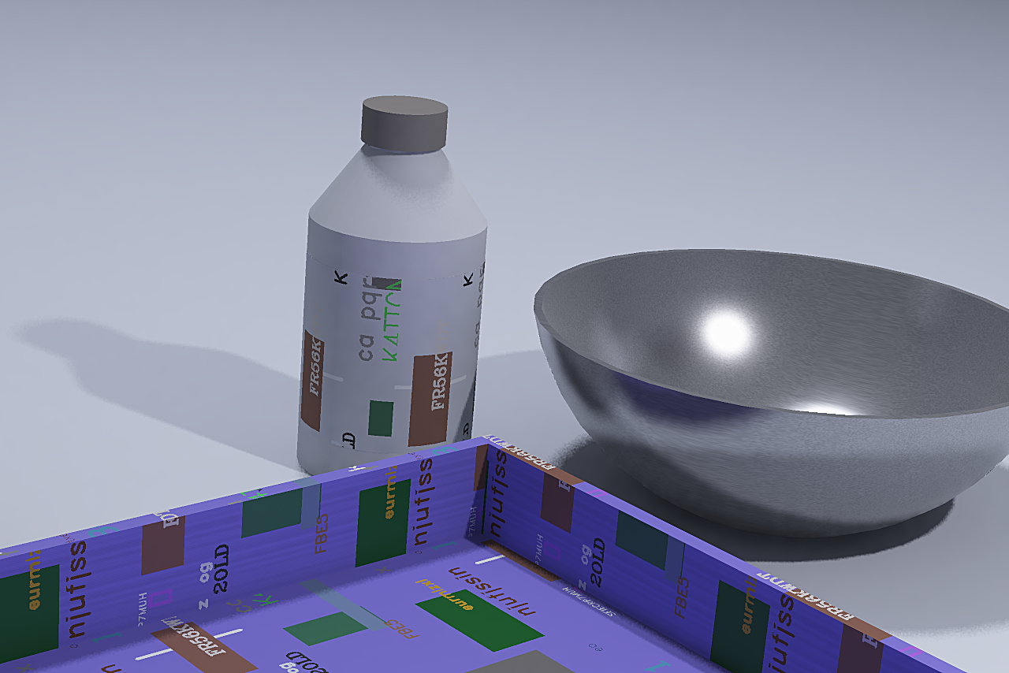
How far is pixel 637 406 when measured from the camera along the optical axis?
0.709m

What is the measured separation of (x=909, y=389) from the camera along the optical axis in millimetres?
832

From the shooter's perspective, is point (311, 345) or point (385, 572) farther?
point (311, 345)

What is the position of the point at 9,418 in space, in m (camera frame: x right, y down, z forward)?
(-0.185, 0.031, 0.803)

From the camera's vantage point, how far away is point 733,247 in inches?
43.56

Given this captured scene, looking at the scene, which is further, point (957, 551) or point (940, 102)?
point (940, 102)

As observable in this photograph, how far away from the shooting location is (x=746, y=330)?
85.7 cm

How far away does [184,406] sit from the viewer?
0.829 metres

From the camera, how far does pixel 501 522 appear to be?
719 millimetres

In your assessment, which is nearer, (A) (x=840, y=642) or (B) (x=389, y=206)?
(A) (x=840, y=642)

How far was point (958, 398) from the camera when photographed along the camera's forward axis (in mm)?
813

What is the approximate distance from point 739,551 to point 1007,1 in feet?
4.438

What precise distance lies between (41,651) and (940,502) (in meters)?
0.308

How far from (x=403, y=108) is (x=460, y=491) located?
13.6cm

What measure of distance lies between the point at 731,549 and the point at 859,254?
15.95 inches

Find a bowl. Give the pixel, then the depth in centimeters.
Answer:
(783, 361), 85.4 centimeters

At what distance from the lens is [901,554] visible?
746 millimetres

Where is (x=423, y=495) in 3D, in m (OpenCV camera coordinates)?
(-0.027, 0.052, 0.705)
